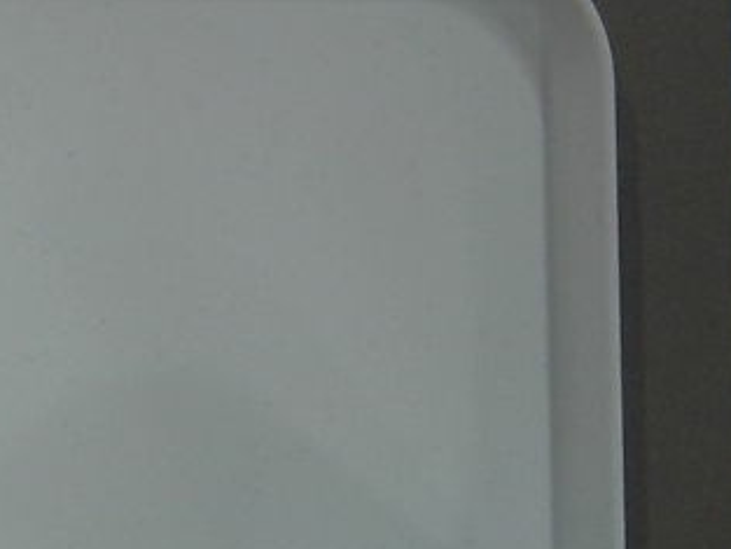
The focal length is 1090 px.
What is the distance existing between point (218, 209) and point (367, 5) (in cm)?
5.5

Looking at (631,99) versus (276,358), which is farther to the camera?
(631,99)

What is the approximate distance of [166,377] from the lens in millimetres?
222

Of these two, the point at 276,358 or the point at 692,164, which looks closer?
the point at 276,358

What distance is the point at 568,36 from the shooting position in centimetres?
24.1

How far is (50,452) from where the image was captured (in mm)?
215

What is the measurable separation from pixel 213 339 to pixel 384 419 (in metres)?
0.040

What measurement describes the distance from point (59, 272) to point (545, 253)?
104 mm

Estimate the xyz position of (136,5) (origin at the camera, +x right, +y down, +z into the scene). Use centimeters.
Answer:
(-4.8, -5.6, 22.4)

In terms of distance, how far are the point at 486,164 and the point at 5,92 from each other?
103mm

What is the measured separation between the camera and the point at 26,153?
0.217 meters

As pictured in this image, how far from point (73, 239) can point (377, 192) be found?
0.213ft

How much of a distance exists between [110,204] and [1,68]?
36 mm

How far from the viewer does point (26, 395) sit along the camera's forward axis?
0.705 feet

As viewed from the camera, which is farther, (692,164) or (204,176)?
(692,164)

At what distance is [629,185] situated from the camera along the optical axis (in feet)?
0.816

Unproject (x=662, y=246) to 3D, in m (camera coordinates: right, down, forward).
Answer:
(0.065, -0.006, 0.250)

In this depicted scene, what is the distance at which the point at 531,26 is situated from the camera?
9.51 inches

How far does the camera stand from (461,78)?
24.0cm

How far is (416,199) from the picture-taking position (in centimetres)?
23.7

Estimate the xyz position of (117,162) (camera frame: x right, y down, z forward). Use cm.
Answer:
(-5.1, -2.3, 22.2)
